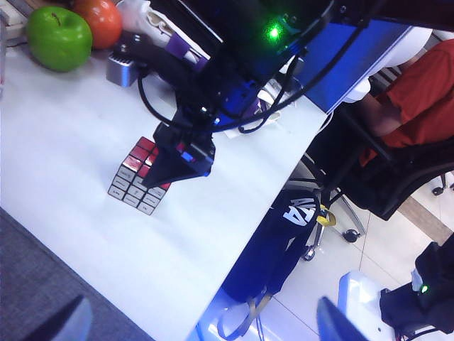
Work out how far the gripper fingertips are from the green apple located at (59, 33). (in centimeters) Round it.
44 centimeters.
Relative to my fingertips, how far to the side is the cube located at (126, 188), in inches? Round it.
5 inches to the left.
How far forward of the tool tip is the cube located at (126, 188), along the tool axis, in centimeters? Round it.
25 centimeters.
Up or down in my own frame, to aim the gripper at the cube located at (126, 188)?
Down.
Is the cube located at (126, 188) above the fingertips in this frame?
Yes.
